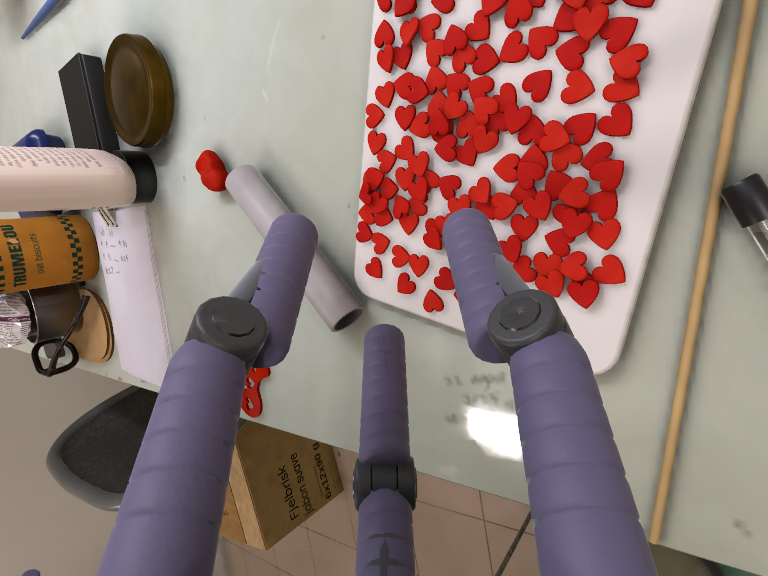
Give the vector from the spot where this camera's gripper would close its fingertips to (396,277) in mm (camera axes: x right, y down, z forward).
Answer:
(7, -7, 108)

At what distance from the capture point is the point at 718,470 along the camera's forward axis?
0.17 m

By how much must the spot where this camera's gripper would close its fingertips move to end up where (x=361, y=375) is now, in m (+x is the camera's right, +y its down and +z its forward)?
(-0.013, 0.052, 0.147)

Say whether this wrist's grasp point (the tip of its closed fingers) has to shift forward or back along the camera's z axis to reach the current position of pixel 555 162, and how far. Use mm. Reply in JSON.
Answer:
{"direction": "forward", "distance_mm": 46}

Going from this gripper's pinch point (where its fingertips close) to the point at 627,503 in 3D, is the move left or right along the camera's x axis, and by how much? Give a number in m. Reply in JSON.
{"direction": "right", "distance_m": 0.032}

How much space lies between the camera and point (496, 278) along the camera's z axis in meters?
0.10

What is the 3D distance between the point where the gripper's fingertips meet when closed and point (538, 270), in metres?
0.09

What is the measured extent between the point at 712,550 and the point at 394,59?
24.5 centimetres

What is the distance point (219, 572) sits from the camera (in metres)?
2.13

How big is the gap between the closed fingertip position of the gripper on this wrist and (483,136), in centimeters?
9.8

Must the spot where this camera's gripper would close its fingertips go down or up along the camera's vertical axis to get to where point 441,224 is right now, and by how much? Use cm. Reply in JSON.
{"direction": "up", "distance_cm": 3.1}

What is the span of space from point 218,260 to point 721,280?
1.032 ft

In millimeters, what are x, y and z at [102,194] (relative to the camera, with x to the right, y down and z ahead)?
(-213, -71, 340)

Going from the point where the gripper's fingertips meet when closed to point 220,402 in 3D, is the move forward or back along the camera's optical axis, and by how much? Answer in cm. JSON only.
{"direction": "back", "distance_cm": 5.6}

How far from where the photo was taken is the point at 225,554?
215.1cm

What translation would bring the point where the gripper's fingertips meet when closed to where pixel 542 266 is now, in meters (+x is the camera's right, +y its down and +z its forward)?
(0.066, -0.011, 0.057)

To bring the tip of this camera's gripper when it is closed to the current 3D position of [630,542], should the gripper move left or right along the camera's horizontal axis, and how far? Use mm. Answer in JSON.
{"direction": "right", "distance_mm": 31}

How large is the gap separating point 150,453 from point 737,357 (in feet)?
0.60

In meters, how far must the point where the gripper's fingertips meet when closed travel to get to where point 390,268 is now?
0.11

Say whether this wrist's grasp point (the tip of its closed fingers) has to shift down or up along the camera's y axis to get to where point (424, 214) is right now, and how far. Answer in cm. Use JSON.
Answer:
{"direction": "up", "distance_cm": 3.7}
